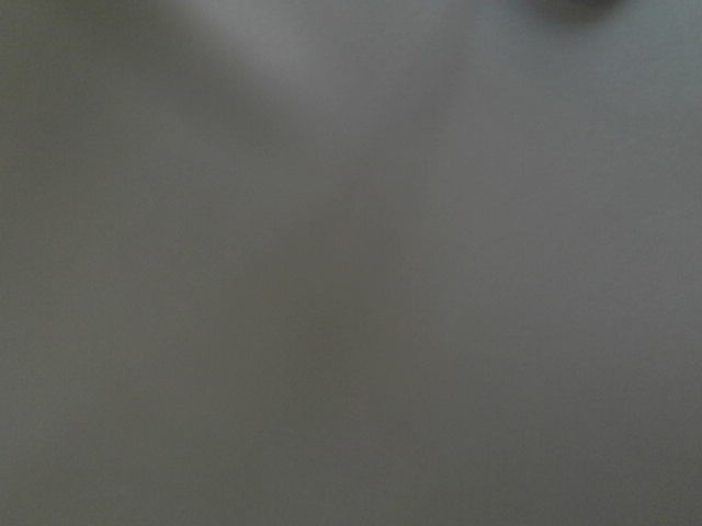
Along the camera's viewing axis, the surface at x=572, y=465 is 9.9 in out.
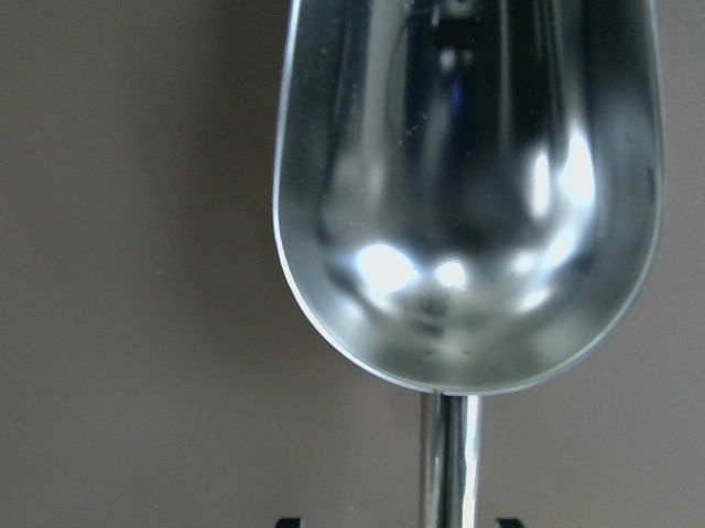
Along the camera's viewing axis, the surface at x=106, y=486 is 9.5 in out.
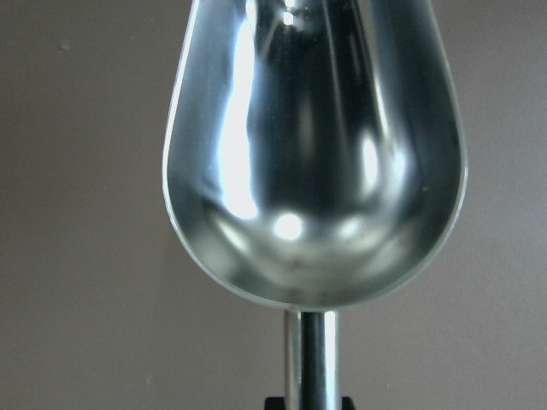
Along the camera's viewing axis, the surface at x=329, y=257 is 5.6 in out.
